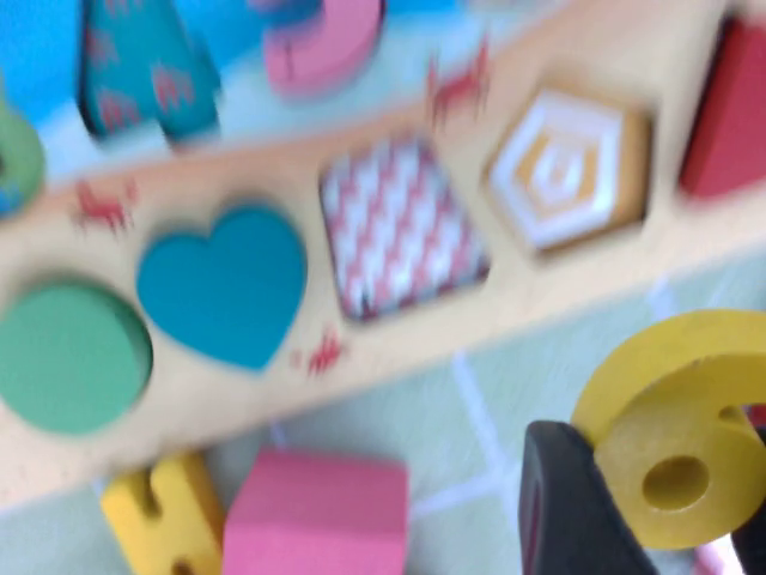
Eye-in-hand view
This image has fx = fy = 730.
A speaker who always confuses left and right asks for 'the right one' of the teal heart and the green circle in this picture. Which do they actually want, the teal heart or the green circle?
the green circle

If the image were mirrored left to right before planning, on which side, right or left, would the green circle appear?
right

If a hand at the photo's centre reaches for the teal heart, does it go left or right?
left

